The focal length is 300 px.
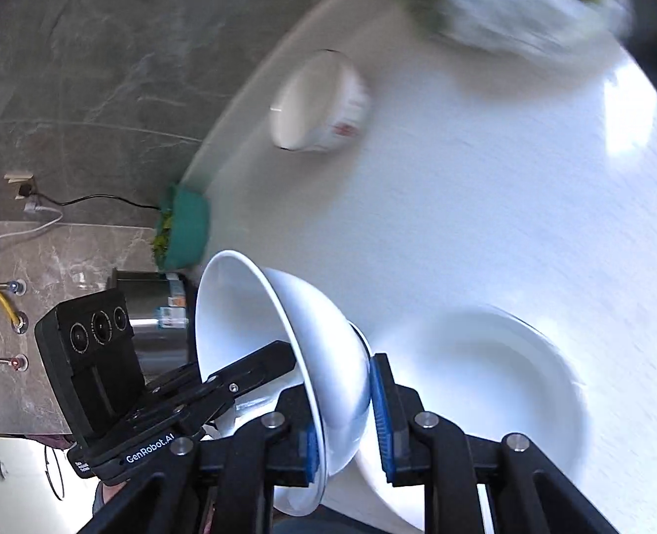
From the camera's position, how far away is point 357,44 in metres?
0.280

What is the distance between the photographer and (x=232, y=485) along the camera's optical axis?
50 mm

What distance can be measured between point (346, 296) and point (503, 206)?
165 mm

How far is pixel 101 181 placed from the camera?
20.84 inches

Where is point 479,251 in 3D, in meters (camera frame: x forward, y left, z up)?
(0.190, -0.103, 0.011)

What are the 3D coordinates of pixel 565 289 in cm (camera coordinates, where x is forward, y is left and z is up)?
(14.3, -14.4, -1.2)

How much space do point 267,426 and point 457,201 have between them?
0.636ft

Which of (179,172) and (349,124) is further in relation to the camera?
(179,172)

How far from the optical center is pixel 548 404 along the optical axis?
5.61 inches

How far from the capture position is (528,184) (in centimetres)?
16.2

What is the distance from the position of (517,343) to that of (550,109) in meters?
0.162

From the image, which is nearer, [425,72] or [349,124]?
[425,72]

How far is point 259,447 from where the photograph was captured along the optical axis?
6.3 centimetres

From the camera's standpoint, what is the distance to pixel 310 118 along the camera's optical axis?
0.286 meters

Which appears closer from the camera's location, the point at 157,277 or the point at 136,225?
the point at 157,277

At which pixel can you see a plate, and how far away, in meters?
(492, 388), 0.175 meters

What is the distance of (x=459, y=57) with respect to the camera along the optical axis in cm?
19.2

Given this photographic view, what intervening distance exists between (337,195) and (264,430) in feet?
0.846
